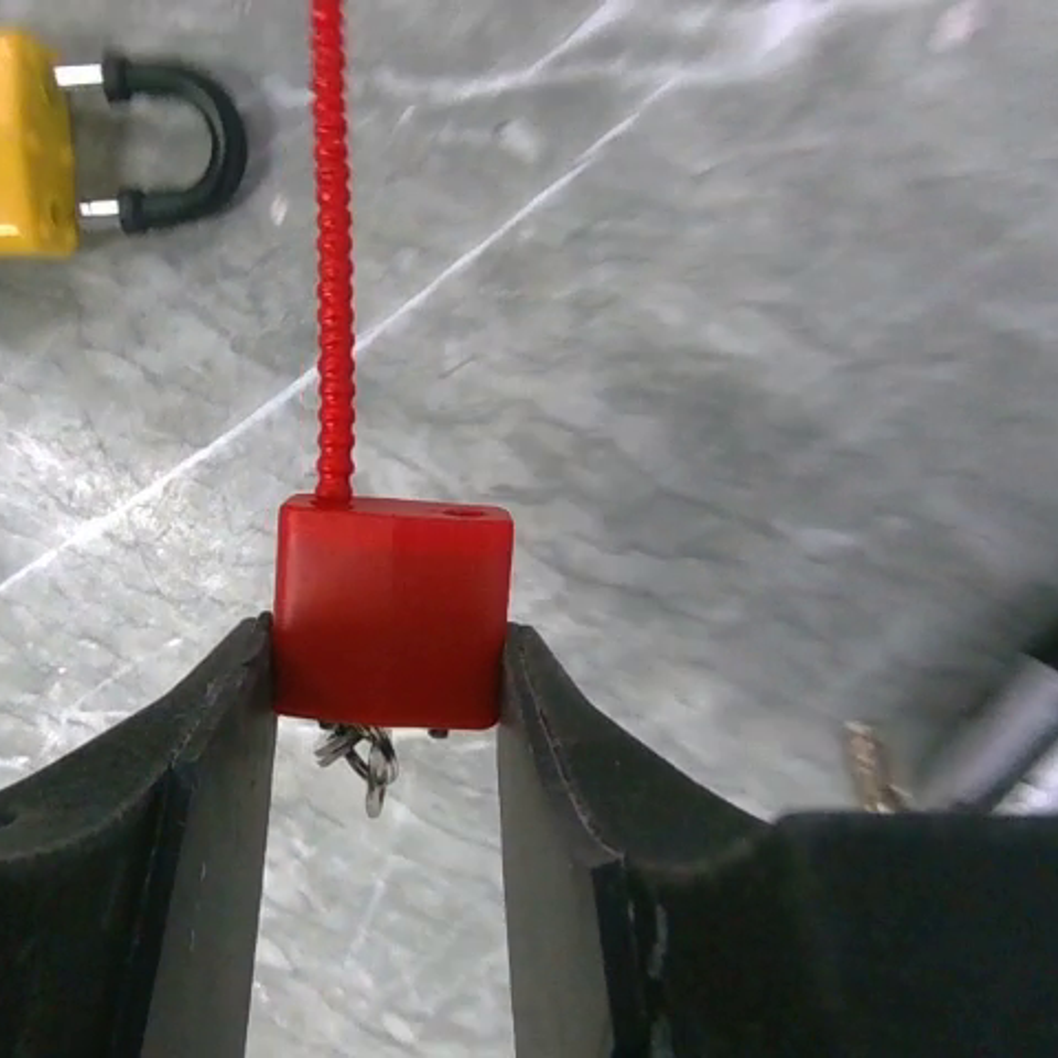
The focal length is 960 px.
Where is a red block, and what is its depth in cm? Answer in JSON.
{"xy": [393, 574], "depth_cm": 13.4}
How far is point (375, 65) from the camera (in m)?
0.20
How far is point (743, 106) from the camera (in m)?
0.19
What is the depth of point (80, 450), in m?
0.23
